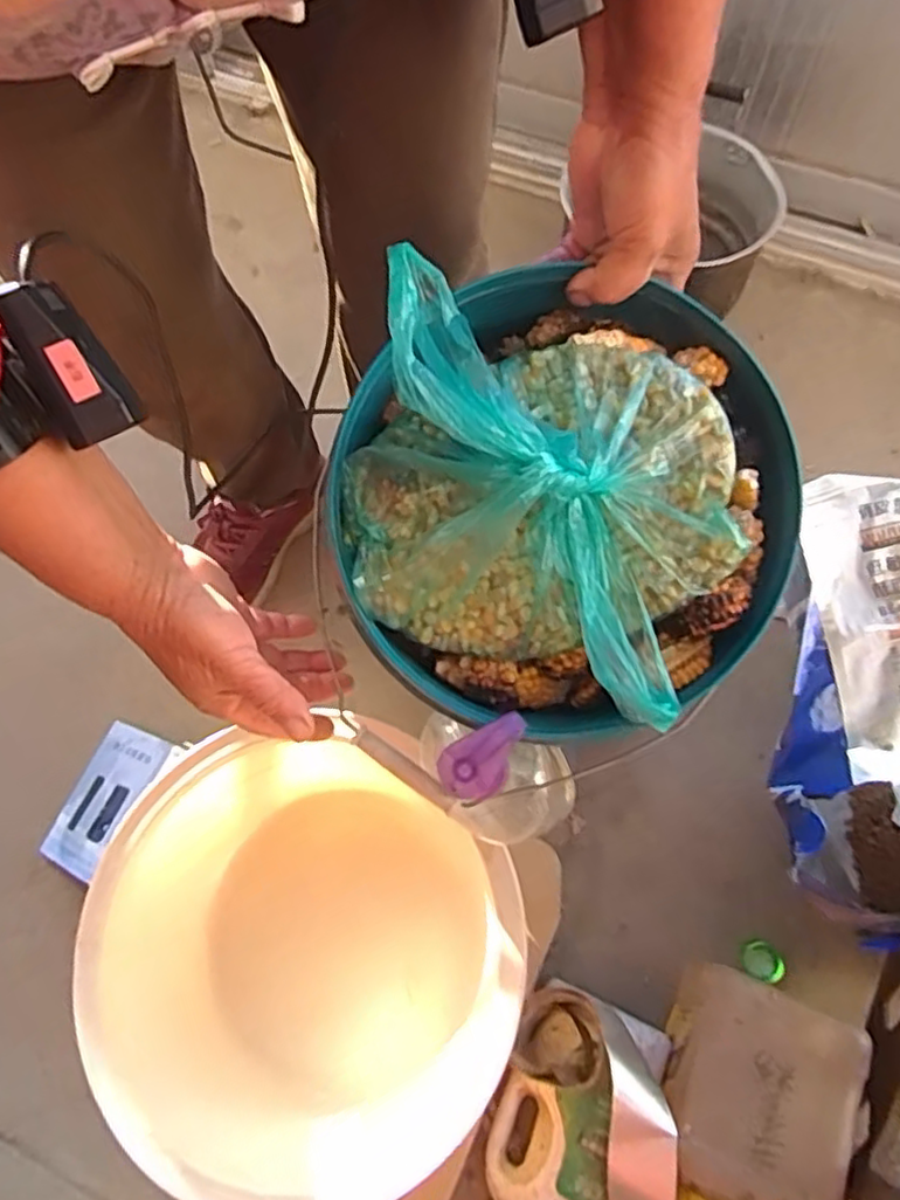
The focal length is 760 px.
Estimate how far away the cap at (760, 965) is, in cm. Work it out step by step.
Opposite edges: (740, 963), (785, 963)
Real size ≈ 4.4 cm
Size in the image = 785 - 740 = 45 px
Depth = focal length · real size / size in the image = 760 · 4.4 / 45 = 74.3 cm
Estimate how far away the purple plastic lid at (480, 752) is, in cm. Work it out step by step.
Opposite edges: (436, 770), (525, 726)
Real size ≈ 5.2 cm
Size in the image = √((525 - 436)² + (770 - 726)²) = 99 px
Depth = focal length · real size / size in the image = 760 · 5.2 / 99 = 39.9 cm
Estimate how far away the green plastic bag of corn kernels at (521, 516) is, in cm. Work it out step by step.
Opposite edges: (391, 246), (667, 729)
Real size ≈ 28.5 cm
Size in the image = √((667 - 391)² + (729 - 246)²) = 556 px
Depth = focal length · real size / size in the image = 760 · 28.5 / 556 = 39.0 cm
